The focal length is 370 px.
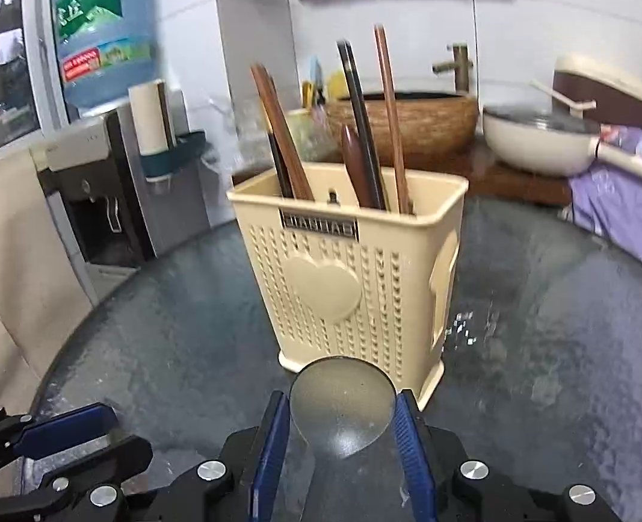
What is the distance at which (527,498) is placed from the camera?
0.190 feet

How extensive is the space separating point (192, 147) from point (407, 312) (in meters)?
0.817

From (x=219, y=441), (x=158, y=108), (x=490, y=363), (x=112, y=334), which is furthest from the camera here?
(x=158, y=108)

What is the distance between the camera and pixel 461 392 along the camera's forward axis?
0.850ft

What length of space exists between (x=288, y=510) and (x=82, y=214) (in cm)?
101.9

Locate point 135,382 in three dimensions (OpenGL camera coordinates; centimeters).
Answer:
(-18.2, -11.2, -31.3)

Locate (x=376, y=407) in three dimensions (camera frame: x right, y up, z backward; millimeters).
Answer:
(19, -49, -117)

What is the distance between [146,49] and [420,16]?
78.9 centimetres

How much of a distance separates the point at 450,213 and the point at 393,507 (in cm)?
17.8

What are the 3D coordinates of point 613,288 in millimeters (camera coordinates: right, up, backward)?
(346, -21, -338)

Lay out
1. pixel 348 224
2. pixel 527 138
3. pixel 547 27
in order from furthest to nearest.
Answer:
pixel 547 27 → pixel 527 138 → pixel 348 224

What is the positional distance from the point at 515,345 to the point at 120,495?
1.050 feet

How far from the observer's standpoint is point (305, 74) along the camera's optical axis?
115.9cm

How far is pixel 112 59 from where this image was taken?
703 mm

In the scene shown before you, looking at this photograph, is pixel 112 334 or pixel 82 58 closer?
pixel 112 334

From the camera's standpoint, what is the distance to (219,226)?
618 millimetres

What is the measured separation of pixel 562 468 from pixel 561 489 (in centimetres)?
1.7

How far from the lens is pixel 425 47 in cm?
98.0

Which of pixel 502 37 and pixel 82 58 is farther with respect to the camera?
pixel 502 37

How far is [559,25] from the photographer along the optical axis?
771 mm

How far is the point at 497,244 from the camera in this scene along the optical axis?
453 millimetres

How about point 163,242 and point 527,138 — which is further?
point 163,242

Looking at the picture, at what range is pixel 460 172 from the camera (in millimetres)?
719
